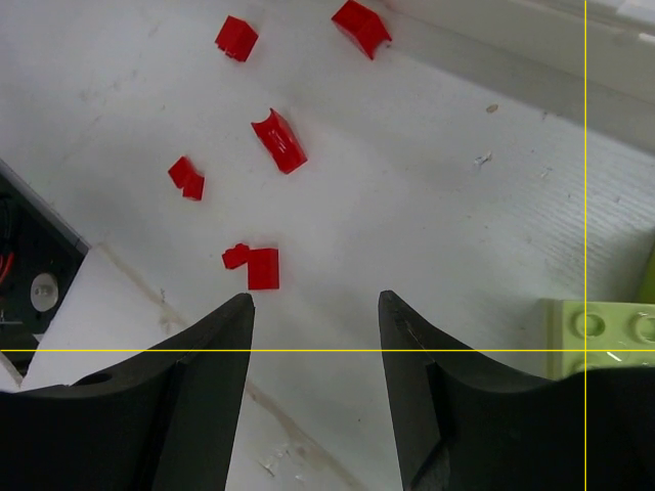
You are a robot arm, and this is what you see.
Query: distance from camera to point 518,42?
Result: 0.19 meters
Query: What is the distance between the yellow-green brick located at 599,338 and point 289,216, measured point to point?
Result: 0.16 meters
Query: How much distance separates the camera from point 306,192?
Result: 0.24 meters
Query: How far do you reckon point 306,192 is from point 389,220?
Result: 0.05 meters
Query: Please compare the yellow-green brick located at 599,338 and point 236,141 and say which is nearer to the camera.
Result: The yellow-green brick located at 599,338
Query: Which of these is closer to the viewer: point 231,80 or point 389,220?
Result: Point 389,220
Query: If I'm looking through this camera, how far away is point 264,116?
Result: 0.25 meters
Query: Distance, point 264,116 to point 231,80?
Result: 0.04 meters
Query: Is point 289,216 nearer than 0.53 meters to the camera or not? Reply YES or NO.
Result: YES
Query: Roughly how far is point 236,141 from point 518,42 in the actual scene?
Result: 0.17 meters
